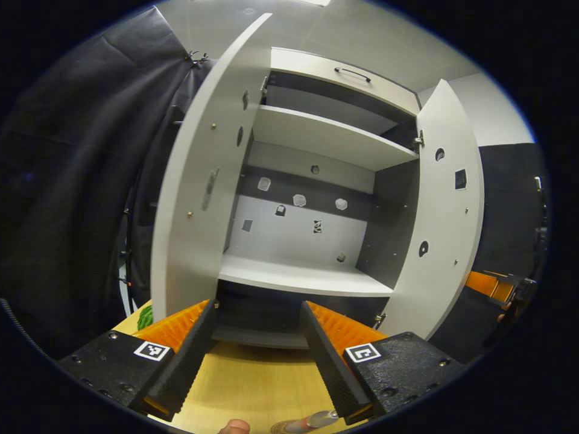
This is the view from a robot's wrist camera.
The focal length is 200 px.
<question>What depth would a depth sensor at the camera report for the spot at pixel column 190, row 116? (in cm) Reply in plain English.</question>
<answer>The spot at pixel column 190, row 116 sits about 11.4 cm away.</answer>
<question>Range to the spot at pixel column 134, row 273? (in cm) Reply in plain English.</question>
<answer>The depth is 53.2 cm.</answer>
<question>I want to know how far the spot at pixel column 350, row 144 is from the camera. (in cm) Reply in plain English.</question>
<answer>About 52.1 cm.</answer>
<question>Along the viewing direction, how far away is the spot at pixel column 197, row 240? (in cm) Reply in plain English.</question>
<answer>The depth is 18.4 cm.</answer>
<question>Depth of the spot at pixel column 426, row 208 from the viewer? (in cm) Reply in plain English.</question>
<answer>It's roughly 39.7 cm from the lens.</answer>
